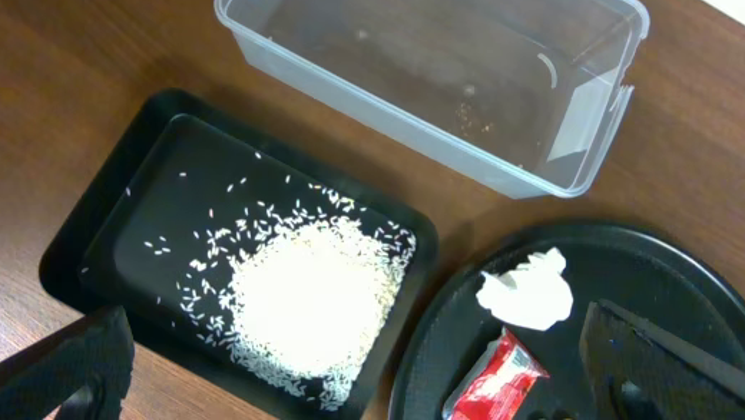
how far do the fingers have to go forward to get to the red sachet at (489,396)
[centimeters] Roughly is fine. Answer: 19
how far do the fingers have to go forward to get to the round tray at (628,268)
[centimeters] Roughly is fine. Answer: 27
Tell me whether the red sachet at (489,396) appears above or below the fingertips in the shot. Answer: below
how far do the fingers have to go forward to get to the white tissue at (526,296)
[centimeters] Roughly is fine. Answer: 22
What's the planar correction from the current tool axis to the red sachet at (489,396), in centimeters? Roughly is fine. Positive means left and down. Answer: [-11, 27]
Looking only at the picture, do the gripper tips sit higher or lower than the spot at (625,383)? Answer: higher
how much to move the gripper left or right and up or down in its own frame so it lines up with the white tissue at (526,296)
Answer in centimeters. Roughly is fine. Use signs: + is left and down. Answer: [-14, 19]
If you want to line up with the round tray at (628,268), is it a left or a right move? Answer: right
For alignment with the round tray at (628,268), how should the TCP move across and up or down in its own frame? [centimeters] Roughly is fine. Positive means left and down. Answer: [-25, 21]
